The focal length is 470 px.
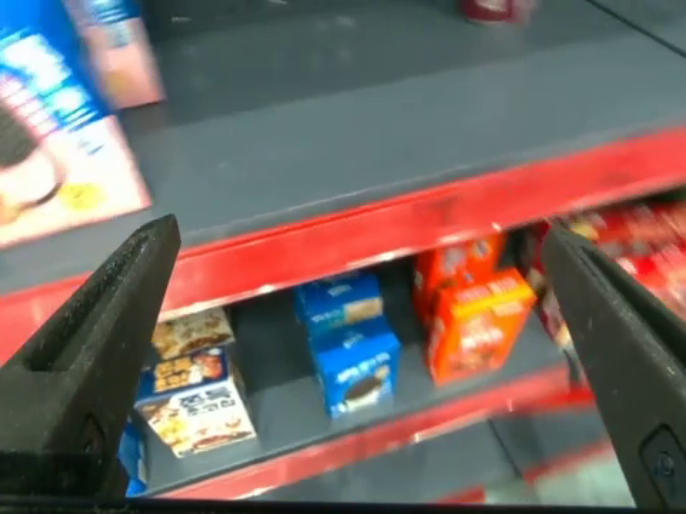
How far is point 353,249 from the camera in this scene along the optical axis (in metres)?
0.298

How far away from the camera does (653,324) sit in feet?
0.300

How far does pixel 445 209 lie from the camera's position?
0.306 metres

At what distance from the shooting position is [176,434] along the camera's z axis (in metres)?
0.542

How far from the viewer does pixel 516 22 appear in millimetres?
443

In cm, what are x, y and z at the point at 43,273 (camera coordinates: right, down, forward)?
(-16.7, 0.9, 25.6)

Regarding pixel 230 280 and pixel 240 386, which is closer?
pixel 230 280

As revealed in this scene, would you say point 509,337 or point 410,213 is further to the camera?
point 509,337

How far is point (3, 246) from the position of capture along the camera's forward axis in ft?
0.881

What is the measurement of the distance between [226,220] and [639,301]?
0.738ft

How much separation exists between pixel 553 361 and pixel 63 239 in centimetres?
63.0

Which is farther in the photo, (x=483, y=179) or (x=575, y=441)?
(x=575, y=441)

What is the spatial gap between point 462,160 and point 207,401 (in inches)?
14.74

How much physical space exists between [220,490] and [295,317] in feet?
0.823

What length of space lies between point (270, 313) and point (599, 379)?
0.632m

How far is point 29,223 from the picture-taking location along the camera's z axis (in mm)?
264

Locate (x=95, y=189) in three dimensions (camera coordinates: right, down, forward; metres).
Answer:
(-0.141, -0.039, 0.261)

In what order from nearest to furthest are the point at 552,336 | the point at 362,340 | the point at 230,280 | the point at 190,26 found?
the point at 230,280, the point at 190,26, the point at 362,340, the point at 552,336

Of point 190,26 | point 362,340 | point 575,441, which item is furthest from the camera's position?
point 575,441

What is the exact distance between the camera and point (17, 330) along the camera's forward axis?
26.0cm

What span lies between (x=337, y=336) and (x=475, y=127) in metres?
0.304

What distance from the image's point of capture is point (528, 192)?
321mm

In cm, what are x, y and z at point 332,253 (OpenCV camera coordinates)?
(-0.7, -0.2, 29.5)
